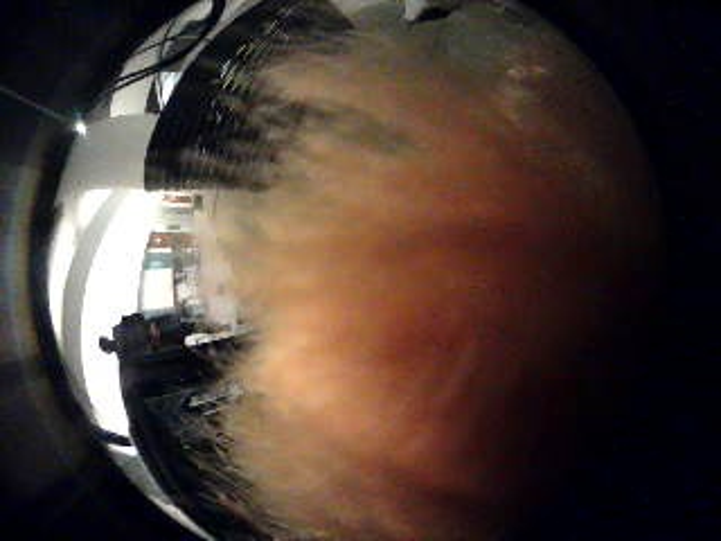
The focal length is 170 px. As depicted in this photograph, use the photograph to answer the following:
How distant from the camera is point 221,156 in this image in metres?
0.11

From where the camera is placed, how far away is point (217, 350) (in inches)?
7.75
